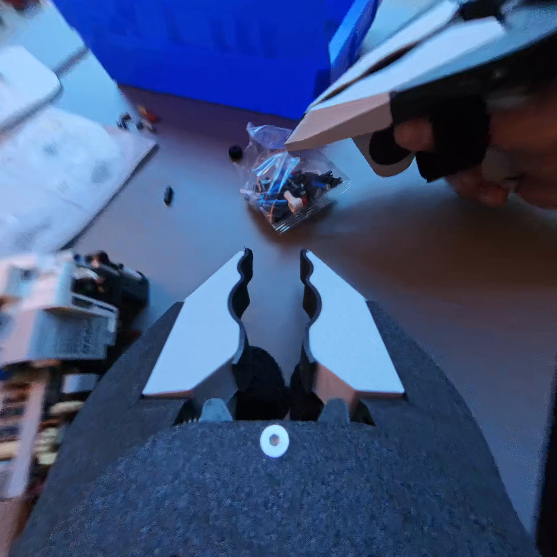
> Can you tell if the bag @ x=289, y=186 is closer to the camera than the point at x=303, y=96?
Yes
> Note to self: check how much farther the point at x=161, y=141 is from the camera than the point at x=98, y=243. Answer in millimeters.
41 millimeters
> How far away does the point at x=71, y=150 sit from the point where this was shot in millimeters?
252 millimeters
